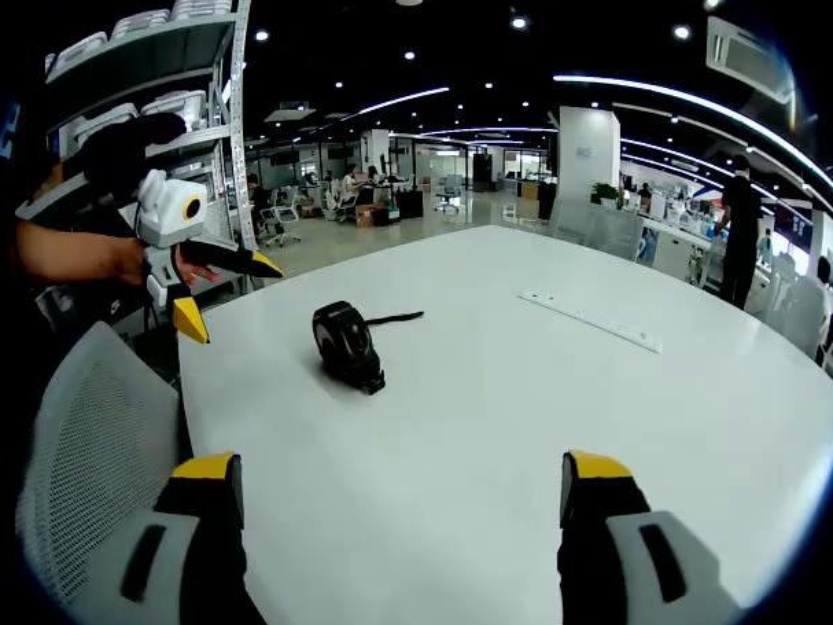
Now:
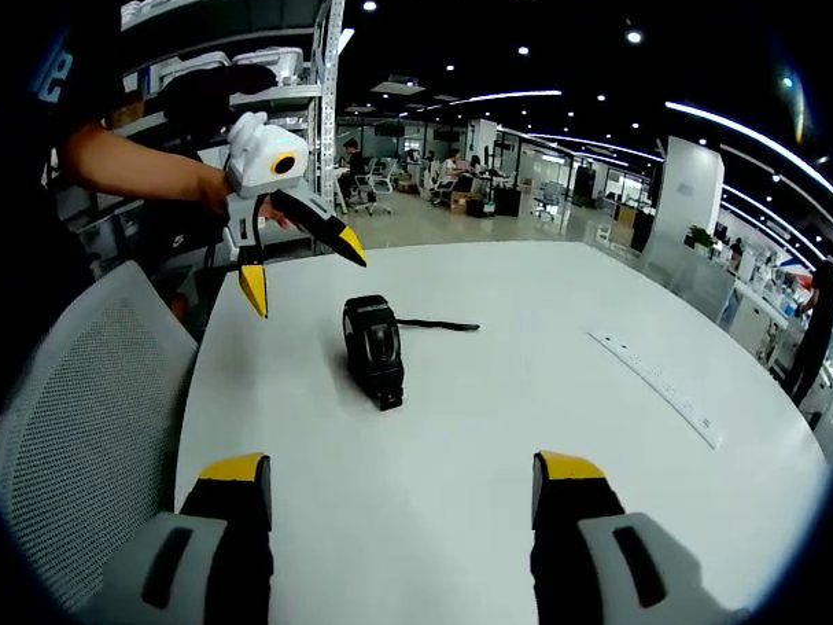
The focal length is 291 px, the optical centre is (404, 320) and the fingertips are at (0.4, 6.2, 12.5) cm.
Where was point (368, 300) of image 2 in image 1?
[334, 306]
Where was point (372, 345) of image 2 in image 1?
[350, 340]
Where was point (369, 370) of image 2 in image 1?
[350, 363]
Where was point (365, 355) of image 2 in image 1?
[345, 350]
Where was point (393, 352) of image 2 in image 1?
[367, 343]
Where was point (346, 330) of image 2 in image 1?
[319, 336]
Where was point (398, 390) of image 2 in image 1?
[379, 373]
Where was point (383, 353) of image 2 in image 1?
[360, 345]
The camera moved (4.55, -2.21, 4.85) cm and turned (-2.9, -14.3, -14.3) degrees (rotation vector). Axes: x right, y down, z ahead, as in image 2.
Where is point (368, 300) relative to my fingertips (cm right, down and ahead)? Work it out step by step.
In image 1: (334, 306)
Lens distortion: small
Corrected for the turn = (334, 306) rotated by (2.9, 14.3, 14.3) degrees = (414, 284)
Parallax in x = 414 − 368 = 46 px
Pixels from centre = 414 − 404 = 10 px
Depth = (focal length × move right − pixels from centre × move ahead) / parallax = (291 × 4.55 − 10 × 4.85) / 46 = (1324.05 − 48.5) / 46 = 1275.55 / 46 = 27.7 cm
Right of the camera = (x − centre x) × depth / focal length = (368 − 404) × 27.7 / 291 = -3.4 cm
Down from the camera = (y − centre y) × depth / focal length = (300 − 320) × 27.7 / 291 = -1.9 cm
Offset = (right, down, depth) − fingertips = (-3.4, -1.9, 27.7) − (0.4, 6.2, 12.5) = (-3.8, -8.1, 15.2) cm
Between the fingers? no
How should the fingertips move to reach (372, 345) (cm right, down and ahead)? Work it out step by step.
In image 1: (350, 340)
Lens distortion: small
Corrected for the turn = (350, 340) rotated by (2.9, 14.3, 14.3) degrees = (421, 320)
Parallax in x = 421 − 372 = 49 px
Pixels from centre = 421 − 404 = 17 px
Depth = (focal length × move right − pixels from centre × move ahead) / parallax = (291 × 4.55 − 17 × 4.85) / 49 = (1324.05 − 82.45) / 49 = 1241.6 / 49 = 25.3 cm
Right of the camera = (x − centre x) × depth / focal length = (372 − 404) × 25.3 / 291 = -2.8 cm
Down from the camera = (y − centre y) × depth / focal length = (345 − 320) × 25.3 / 291 = 2.2 cm
Offset = (right, down, depth) − fingertips = (-2.8, 2.2, 25.3) − (0.4, 6.2, 12.5) = (-3.2, -4.0, 12.8) cm
Between the fingers? no
